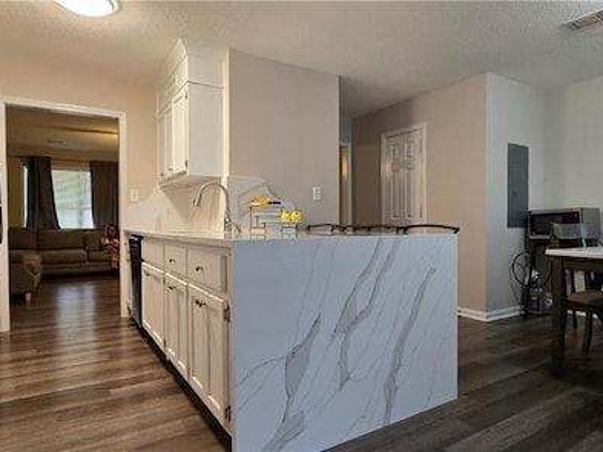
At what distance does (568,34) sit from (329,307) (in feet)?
9.39

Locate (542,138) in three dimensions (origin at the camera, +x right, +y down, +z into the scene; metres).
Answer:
(2.59, -0.94, 4.24)

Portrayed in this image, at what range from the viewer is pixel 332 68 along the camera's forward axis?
12.2 feet

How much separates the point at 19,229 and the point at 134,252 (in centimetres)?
492

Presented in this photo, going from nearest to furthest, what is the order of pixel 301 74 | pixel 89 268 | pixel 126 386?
pixel 126 386, pixel 301 74, pixel 89 268

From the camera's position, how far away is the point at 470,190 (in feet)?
12.8

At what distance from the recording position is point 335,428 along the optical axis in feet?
5.65

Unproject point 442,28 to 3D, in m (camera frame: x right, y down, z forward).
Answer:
(1.02, -1.42, 2.91)

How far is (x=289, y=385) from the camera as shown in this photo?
1.62 m

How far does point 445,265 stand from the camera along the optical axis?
2.04 m

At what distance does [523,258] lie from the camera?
4060 mm

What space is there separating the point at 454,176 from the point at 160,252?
2881 mm

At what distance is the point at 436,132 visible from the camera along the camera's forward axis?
4.31 metres

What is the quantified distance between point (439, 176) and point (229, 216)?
2261mm

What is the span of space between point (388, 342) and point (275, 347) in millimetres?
565

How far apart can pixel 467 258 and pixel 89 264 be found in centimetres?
633

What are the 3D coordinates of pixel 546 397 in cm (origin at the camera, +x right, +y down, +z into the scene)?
(129, 90, 207)

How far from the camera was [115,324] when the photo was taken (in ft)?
12.8

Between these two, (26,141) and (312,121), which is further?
(26,141)

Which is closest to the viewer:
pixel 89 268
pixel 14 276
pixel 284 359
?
pixel 284 359

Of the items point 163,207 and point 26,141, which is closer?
point 163,207

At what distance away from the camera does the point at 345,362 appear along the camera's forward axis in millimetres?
1739
